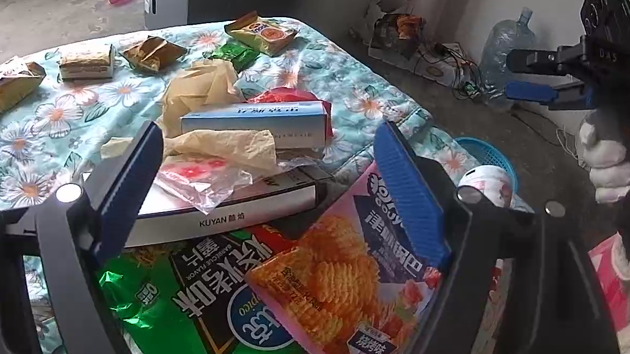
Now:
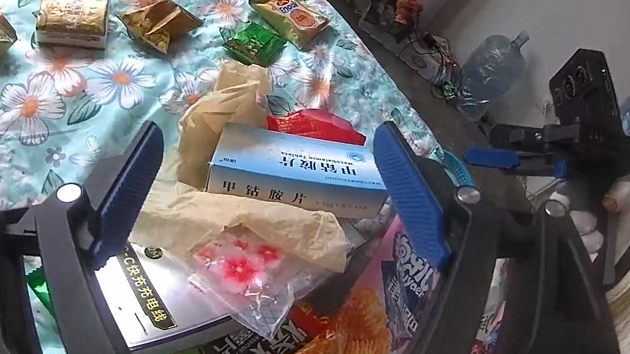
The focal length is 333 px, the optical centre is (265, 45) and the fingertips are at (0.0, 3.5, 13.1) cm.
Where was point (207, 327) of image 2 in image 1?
[167, 214]
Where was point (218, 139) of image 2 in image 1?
[192, 111]
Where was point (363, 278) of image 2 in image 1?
[333, 208]
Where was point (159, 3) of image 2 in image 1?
[149, 39]
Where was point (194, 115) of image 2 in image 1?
[173, 97]
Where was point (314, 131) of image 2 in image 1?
[276, 100]
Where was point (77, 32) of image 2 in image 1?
[89, 65]
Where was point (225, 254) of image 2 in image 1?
[182, 165]
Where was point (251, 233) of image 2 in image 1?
[203, 152]
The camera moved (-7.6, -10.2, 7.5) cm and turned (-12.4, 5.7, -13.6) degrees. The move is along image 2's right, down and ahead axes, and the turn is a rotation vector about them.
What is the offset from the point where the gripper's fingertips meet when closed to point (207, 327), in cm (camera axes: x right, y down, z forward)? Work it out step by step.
In image 1: (167, 214)
Lens distortion: too large to triangulate
Depth ~ 12.9 cm
Right of the camera ~ -3.1 cm
Down from the camera ~ 15.2 cm
Offset = (right, down, depth) - fingertips = (-3.1, 15.2, 12.9) - (0.0, 3.5, 13.1) = (-3.1, 11.7, -0.2) cm
Would the fingertips close on that exact spot? no
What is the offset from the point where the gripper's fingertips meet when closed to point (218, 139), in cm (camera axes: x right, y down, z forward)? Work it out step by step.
In image 1: (192, 111)
Lens distortion: small
Corrected for the turn = (192, 111) rotated by (12.4, -5.7, 13.6) degrees = (153, 16)
Disparity in y = 16 - 139 = -123 px
Pixels from centre = 16 - 45 = -29 px
Depth = (focal length * move down - pixels from centre * move ahead) / disparity = (333 * (-10.2) - (-29) * 7.5) / (-123) = (-3396.6 - (-217.5)) / (-123) = -3179.1 / (-123) = 25.8 cm
Right of the camera ~ -3.7 cm
Down from the camera ~ 7.6 cm
Offset = (right, down, depth) - fingertips = (-3.7, 7.6, 25.8) - (0.0, 3.5, 13.1) = (-3.7, 4.1, 12.7) cm
Would the fingertips close on that exact spot? no
